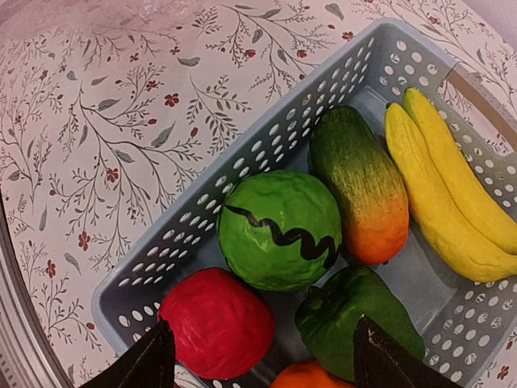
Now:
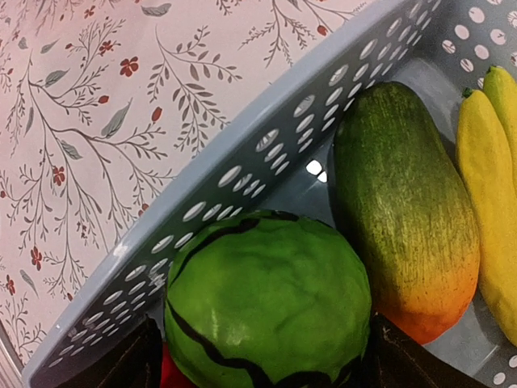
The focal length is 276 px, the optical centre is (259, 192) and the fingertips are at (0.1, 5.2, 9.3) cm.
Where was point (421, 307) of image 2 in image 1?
[368, 224]
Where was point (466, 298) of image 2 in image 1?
[401, 222]
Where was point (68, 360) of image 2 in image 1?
[128, 288]
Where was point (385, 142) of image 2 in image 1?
[336, 134]
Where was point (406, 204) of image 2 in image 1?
[349, 164]
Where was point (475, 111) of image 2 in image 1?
[392, 114]
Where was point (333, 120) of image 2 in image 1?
[308, 130]
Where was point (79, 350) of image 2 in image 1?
[138, 281]
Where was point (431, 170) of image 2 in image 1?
[363, 147]
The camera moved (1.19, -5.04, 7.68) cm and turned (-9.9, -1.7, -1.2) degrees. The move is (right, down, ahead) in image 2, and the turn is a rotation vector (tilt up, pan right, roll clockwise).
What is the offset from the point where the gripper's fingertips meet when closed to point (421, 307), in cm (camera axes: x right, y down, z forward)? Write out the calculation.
Same point in image 1: (368, 224)
Lens distortion: too large to triangulate
Estimated depth ≈ 8.6 cm
Right of the camera ≈ 6.2 cm
Down from the camera ≈ 4.4 cm
From the fingertips = (right, down, depth) − fingertips = (6.2, 4.4, 8.6) − (0.1, 5.2, 9.3) = (6.1, -0.8, -0.7) cm
Between the fingers? no
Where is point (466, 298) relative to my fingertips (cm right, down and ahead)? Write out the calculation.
Same point in image 1: (401, 222)
Lens distortion: too large to triangulate
Estimated depth ≈ 8.6 cm
Right of the camera ≈ 8.5 cm
Down from the camera ≈ 4.4 cm
From the fingertips = (right, down, depth) − fingertips = (8.5, 4.4, 8.6) − (0.1, 5.2, 9.3) = (8.4, -0.8, -0.7) cm
Between the fingers? no
